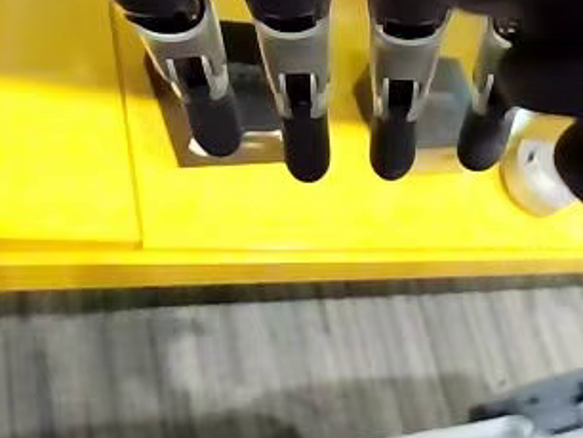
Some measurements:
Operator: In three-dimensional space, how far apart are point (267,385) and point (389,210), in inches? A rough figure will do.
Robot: Roughly 10 inches.
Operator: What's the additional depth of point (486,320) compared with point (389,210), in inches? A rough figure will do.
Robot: Roughly 10 inches.
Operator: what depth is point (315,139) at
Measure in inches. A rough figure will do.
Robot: Roughly 7 inches.
